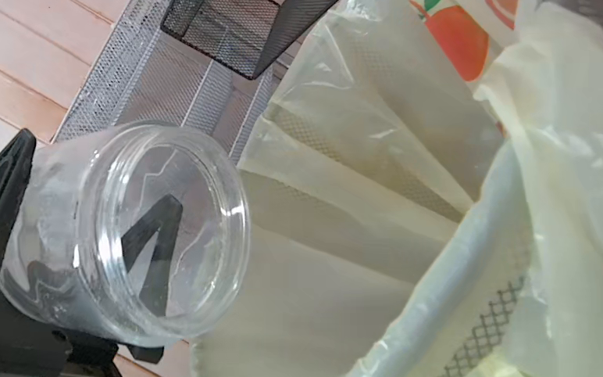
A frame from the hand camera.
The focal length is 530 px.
viewer distance to point 595,113 = 149 millimetres
camera depth of point 565,335 = 156 millimetres
direct distance point 595,113–point 410,339 = 72 millimetres
depth excess of point 322,44 over point 37,161 = 177 millimetres
point 487,20 observed depth = 316 millimetres
point 410,339 vs point 66,357 nearer camera = point 410,339
3D distance between point 66,357 and point 487,20 = 273 millimetres
dist point 322,44 to point 37,161 = 230 millimetres
